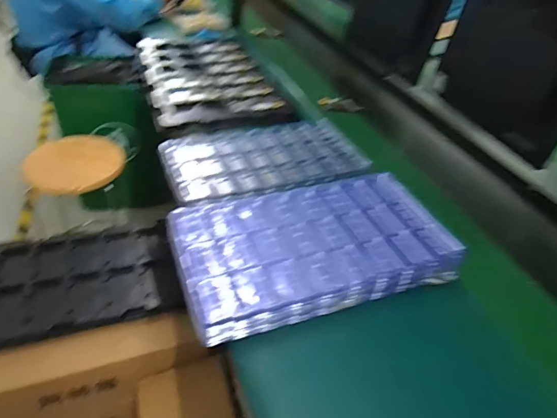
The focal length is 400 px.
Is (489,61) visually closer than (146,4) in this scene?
Yes

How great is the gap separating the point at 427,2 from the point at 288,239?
81.8 centimetres

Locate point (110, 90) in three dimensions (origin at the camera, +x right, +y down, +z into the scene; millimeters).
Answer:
(-596, -420, 1362)

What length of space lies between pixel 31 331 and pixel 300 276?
65.3cm

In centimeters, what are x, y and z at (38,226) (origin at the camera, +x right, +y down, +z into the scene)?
(-93.5, 6.9, 147.3)

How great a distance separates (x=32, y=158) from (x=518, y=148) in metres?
1.346

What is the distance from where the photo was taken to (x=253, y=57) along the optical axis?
1.222m

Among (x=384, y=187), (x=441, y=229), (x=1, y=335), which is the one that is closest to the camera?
(x=441, y=229)

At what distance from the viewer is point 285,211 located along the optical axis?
63.1 centimetres

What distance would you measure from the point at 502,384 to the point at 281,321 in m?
0.286

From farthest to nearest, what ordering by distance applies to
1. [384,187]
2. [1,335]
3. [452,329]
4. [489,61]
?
1. [489,61]
2. [1,335]
3. [384,187]
4. [452,329]

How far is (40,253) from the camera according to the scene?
0.991m

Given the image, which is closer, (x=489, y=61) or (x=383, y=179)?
(x=383, y=179)

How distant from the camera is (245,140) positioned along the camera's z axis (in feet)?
2.855

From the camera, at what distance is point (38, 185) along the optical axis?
46.79 inches

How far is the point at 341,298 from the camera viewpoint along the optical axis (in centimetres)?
53.5

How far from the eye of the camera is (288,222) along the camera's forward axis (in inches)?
24.10

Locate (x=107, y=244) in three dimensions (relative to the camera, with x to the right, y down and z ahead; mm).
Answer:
(-475, 99, 1063)

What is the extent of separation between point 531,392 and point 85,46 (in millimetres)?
1733

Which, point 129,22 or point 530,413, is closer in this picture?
point 530,413

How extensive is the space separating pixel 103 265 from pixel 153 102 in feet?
1.466

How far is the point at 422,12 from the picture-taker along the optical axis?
3.483ft

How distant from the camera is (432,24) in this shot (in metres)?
1.039
